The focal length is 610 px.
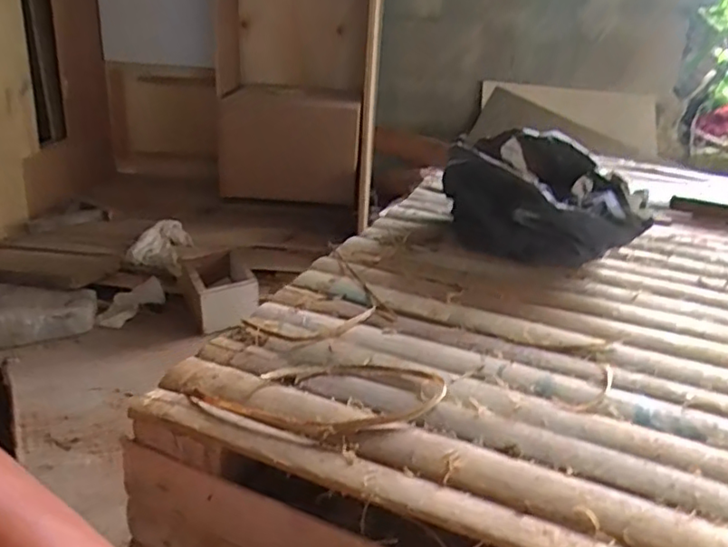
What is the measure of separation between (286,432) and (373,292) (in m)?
0.163

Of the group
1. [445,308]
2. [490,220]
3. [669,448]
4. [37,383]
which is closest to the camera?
[669,448]

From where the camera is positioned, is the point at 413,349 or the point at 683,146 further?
the point at 683,146

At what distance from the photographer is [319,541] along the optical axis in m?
0.287

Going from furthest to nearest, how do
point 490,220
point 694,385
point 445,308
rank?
point 490,220 > point 445,308 > point 694,385

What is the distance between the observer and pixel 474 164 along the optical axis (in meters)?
0.514

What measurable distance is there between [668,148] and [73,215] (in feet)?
6.788

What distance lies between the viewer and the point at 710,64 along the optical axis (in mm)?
2109

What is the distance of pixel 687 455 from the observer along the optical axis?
295 mm

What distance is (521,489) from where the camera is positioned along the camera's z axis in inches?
10.58

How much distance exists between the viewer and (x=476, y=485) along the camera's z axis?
0.272 metres

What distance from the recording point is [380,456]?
0.947 feet

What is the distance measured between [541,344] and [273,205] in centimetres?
157.9

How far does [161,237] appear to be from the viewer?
5.104 feet

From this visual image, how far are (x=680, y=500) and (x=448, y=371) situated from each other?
5.20 inches

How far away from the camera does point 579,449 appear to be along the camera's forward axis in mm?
295

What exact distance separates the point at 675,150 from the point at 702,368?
2220mm

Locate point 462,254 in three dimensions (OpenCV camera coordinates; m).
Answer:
(0.083, -0.016, 0.511)

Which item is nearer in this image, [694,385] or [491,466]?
[491,466]

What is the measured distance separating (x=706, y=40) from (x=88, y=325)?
2.177 metres

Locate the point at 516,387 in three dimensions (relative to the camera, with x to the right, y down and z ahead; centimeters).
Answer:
(8.6, 6.4, 34.2)

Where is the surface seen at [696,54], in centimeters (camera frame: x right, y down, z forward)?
(116.4, -76.5, 210.7)
